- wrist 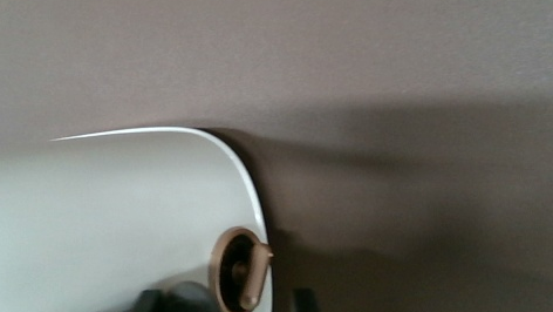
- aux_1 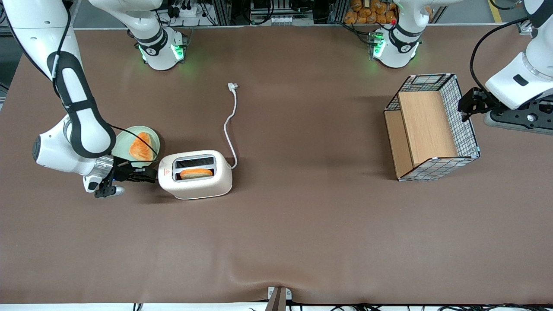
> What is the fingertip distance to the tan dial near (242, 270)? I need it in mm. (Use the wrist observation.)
42 millimeters.
